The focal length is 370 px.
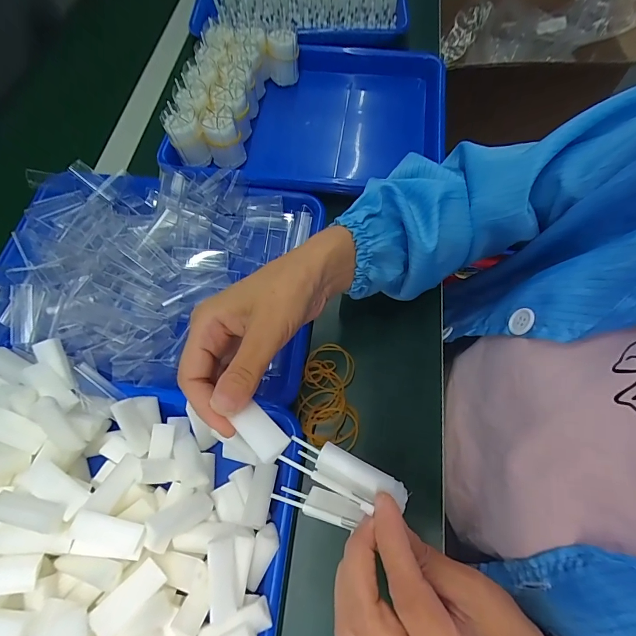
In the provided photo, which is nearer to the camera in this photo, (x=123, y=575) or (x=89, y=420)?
(x=123, y=575)

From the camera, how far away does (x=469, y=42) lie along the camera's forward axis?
1026mm

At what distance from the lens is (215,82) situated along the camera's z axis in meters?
0.43

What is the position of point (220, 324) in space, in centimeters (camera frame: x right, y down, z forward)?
(-6.0, 0.4, 23.1)

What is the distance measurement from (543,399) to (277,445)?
171mm

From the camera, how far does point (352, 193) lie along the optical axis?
16.45 inches

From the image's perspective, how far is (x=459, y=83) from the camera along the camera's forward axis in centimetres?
74.6

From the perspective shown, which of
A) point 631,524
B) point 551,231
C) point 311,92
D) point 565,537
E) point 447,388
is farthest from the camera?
point 311,92

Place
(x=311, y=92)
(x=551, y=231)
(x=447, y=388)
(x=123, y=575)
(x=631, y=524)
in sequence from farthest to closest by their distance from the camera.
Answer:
(x=311, y=92), (x=447, y=388), (x=551, y=231), (x=123, y=575), (x=631, y=524)

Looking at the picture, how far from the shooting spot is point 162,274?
0.36 meters

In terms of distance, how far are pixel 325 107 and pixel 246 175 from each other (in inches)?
7.02

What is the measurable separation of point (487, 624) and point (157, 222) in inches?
15.64

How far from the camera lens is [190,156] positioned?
17.61 inches

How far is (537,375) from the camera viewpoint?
0.25 metres

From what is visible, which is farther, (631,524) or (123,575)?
(123,575)

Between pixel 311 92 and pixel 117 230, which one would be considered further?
pixel 311 92

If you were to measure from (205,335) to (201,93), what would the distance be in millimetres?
349

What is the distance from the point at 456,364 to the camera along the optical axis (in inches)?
14.14

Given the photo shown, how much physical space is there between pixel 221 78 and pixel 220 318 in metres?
0.35

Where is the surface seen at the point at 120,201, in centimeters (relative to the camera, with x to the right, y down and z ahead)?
(-22.4, -13.2, 42.4)

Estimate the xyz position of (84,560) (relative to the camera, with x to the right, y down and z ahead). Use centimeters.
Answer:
(-15.9, 16.5, 25.4)

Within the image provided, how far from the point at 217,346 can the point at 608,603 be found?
0.25 metres

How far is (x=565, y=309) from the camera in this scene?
9.35 inches
